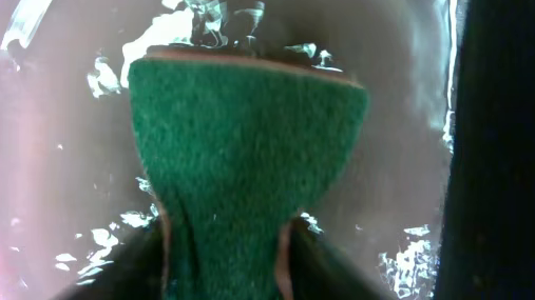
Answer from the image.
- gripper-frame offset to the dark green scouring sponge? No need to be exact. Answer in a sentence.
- Measured from the fingertips in the gripper frame, the dark green scouring sponge lies 1 cm to the right, 3 cm up and 0 cm forward.
